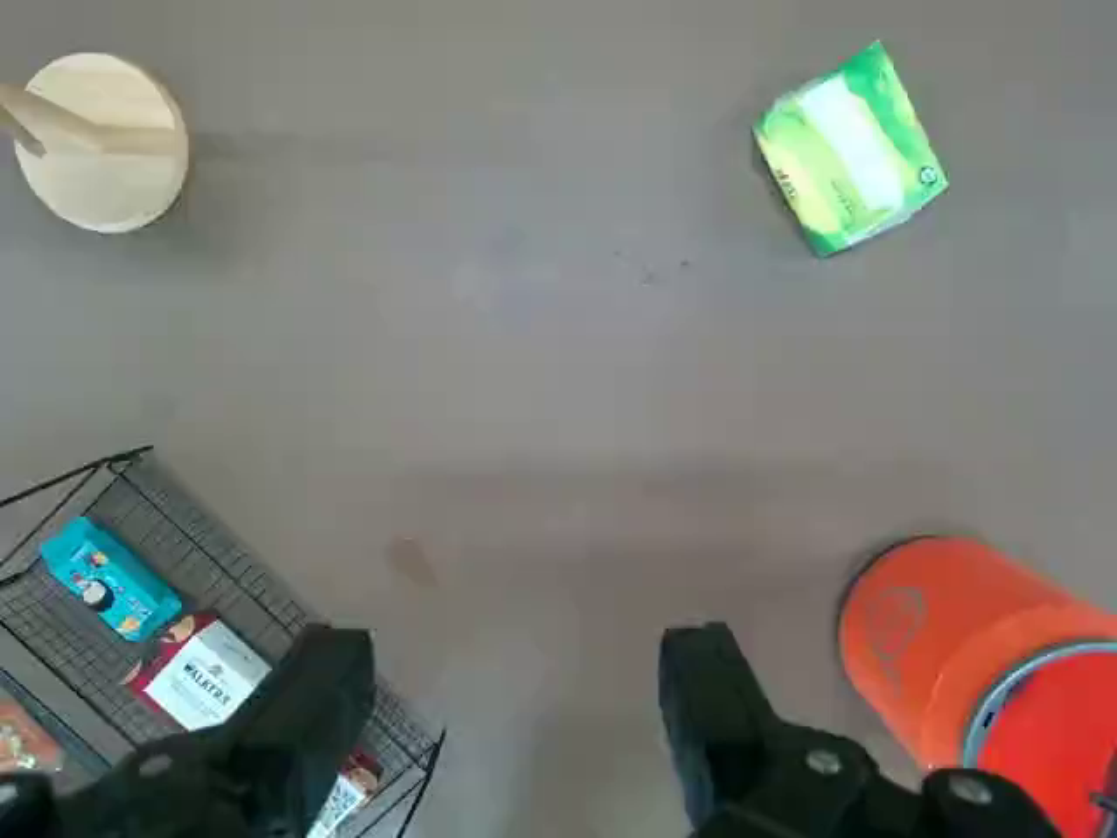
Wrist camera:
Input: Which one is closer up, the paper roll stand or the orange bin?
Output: The orange bin.
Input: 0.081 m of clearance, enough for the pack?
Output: Nope.
